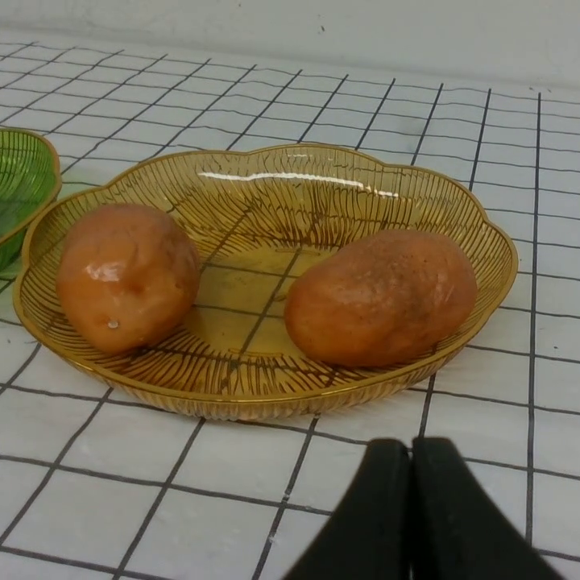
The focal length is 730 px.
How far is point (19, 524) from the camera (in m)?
0.282
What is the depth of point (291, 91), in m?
0.699
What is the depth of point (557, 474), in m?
0.315
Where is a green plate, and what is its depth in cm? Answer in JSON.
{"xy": [4, 158], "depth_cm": 48.4}
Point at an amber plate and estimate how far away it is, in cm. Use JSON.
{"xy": [272, 204], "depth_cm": 47.1}
